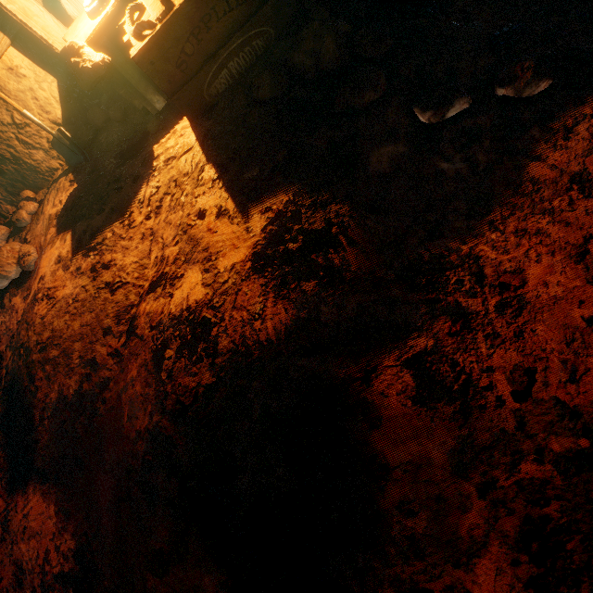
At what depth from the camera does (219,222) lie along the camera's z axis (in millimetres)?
1619

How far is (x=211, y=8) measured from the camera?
1.77 meters

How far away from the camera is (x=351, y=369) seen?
3.89 ft

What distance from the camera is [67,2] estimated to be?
7.92ft

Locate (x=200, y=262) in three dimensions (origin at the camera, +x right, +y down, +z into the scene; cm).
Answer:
(-52, -18, 162)

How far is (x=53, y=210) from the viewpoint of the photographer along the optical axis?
9.26 feet

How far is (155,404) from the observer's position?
148 cm

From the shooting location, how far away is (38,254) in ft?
9.55

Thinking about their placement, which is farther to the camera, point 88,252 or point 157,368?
point 88,252

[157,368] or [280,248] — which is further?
[157,368]

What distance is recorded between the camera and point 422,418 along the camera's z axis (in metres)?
1.09

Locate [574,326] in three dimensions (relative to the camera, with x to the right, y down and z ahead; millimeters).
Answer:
(957, 104, 1020)

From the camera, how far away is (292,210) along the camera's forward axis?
1451mm

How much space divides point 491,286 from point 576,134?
66 centimetres

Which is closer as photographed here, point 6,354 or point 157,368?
point 157,368

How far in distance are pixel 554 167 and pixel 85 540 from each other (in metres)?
2.78

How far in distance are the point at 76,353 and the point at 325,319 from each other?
5.43 ft

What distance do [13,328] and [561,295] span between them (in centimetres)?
395

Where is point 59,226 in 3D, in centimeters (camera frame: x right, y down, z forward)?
(-206, -61, 258)

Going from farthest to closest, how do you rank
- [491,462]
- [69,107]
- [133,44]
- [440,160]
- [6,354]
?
[69,107] > [6,354] > [133,44] > [440,160] > [491,462]

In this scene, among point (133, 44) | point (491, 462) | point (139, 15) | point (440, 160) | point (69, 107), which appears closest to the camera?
point (491, 462)

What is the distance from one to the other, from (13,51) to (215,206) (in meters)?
2.62

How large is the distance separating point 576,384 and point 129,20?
10.1 feet
